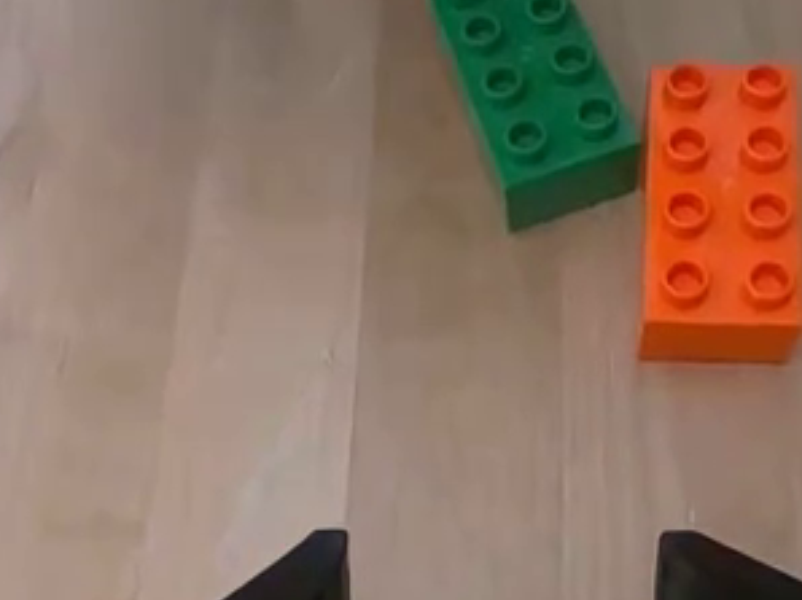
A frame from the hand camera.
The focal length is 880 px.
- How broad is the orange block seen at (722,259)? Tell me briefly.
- The orange block seen at (722,259) measures 3.0 centimetres across.
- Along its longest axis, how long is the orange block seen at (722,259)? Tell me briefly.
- The object referred to as the orange block seen at (722,259) is roughly 6.6 centimetres long.
